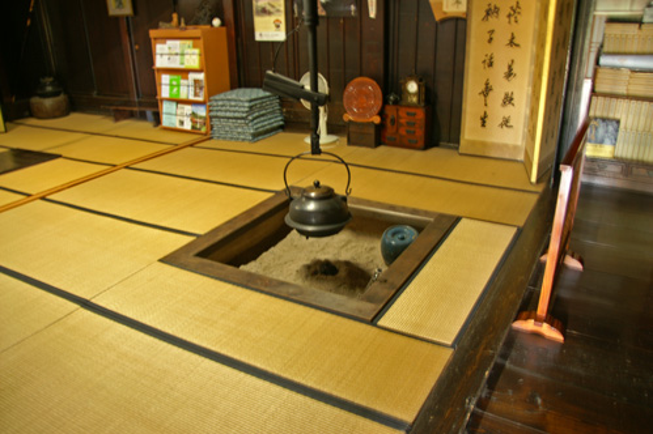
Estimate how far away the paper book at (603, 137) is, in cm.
385.9
